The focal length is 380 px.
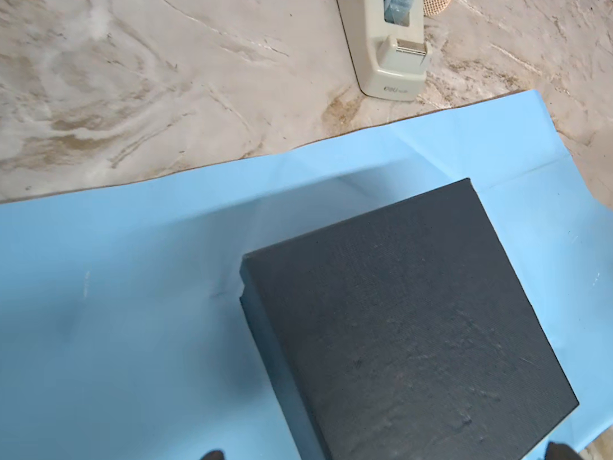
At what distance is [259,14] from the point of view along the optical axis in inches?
12.08

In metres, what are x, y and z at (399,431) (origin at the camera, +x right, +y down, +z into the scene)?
(0.039, 0.079, 0.148)

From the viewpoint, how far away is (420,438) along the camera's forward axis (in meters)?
0.148

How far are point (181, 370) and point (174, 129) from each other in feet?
0.439

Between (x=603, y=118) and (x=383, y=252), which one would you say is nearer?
(x=383, y=252)

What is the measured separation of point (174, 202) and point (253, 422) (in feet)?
0.406

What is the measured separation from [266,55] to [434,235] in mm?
187

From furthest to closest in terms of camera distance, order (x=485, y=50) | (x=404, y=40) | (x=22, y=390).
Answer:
(x=485, y=50)
(x=404, y=40)
(x=22, y=390)

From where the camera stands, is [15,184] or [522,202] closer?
[15,184]

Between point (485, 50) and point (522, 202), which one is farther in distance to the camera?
point (485, 50)

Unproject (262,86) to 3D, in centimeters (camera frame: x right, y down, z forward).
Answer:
(-2.7, -9.3, 28.5)

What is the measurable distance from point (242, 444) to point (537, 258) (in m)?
0.259

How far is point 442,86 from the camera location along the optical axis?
1.088ft

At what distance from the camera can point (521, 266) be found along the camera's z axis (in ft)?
0.926

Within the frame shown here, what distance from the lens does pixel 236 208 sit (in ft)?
0.812

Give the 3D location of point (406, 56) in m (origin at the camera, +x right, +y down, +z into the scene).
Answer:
(0.075, -0.119, 0.278)

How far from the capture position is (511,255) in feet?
0.932

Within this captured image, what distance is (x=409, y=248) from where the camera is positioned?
179mm

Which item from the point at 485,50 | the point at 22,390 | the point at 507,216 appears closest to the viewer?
the point at 22,390

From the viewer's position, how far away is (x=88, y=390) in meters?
0.200

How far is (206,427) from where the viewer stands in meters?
0.202

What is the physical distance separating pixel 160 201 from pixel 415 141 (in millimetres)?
188

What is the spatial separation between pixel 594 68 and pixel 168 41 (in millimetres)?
462
